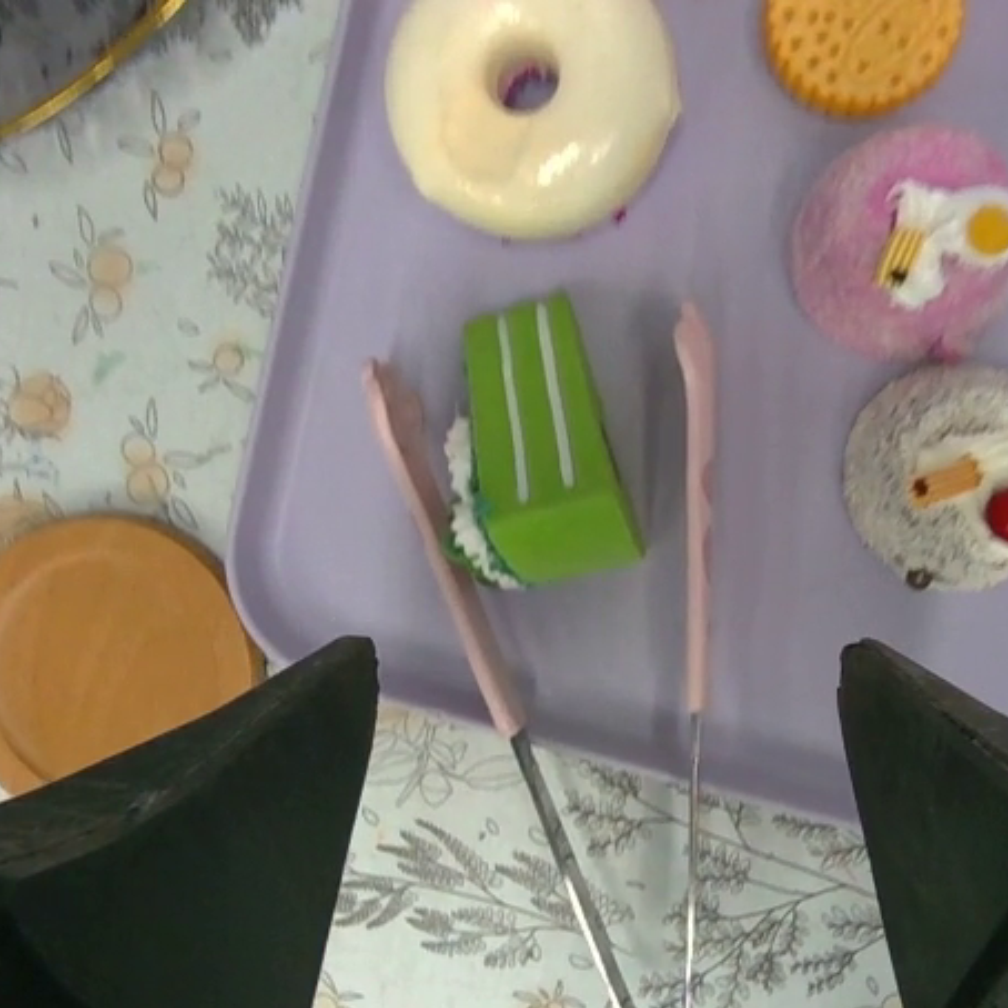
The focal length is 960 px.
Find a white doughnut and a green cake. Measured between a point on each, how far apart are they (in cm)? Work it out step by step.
White doughnut: at (533, 172), depth: about 21.8 cm
Green cake: at (545, 527), depth: about 21.2 cm
Gap in the image plane: about 8.1 cm
Depth gap = 21.8 - 21.2 = 0.6 cm
Total distance = sqrt(gap in the image plane^2 + depth gap^2) = sqrt(8.1^2 + 0.6^2) = 8.1 cm
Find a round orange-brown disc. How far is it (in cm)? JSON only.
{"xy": [101, 642], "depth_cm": 26.4}
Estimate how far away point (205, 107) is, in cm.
25.9
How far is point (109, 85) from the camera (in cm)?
26.1
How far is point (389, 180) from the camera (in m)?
0.25
